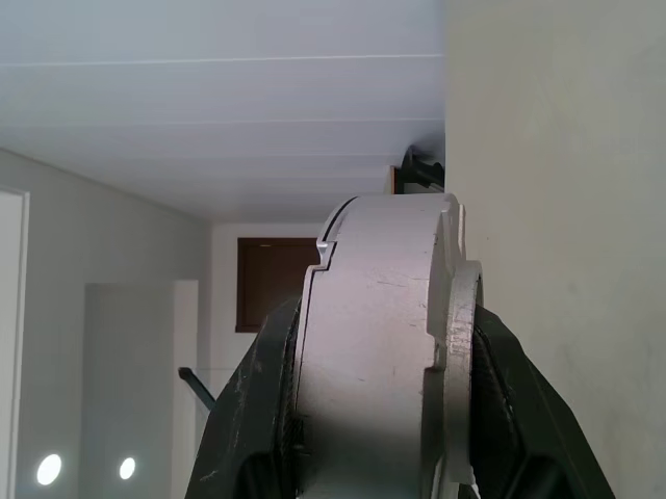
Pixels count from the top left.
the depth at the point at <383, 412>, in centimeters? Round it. 7
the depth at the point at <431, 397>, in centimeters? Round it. 7
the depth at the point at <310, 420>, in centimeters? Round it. 7
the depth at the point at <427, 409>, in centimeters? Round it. 7
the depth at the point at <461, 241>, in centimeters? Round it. 9
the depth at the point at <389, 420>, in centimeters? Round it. 7
